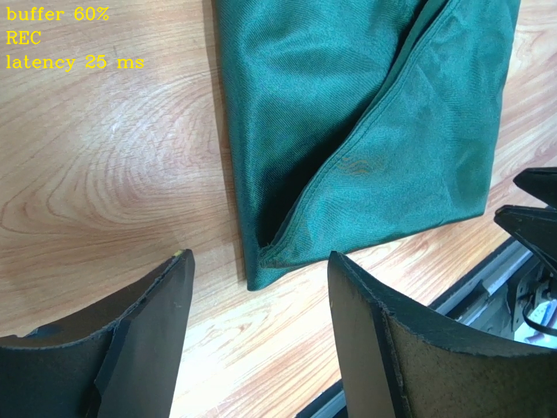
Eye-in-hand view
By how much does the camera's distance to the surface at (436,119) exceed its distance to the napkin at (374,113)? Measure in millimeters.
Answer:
45 millimetres.
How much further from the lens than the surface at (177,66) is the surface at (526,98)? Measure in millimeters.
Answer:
204 millimetres.
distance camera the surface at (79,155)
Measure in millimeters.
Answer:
122 millimetres.
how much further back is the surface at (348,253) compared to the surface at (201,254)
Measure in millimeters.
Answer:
60 millimetres.
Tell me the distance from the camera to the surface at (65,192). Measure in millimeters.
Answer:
122 millimetres.
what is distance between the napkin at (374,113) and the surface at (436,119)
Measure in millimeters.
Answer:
68 millimetres.
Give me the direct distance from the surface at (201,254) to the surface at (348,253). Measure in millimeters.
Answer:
96 millimetres.
